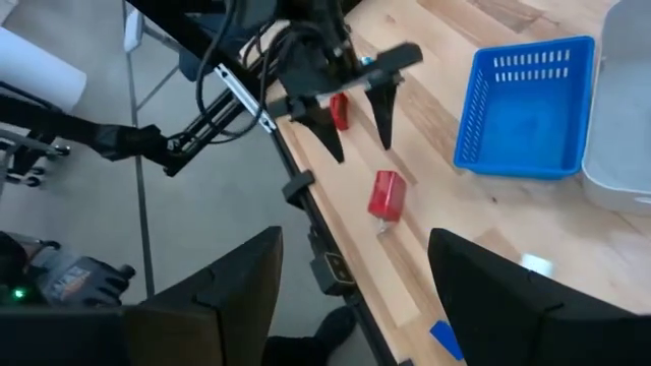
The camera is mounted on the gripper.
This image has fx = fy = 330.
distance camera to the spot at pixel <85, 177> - 10.2ft
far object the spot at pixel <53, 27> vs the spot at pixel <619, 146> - the spot at pixel <53, 27>
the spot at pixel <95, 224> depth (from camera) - 8.8ft
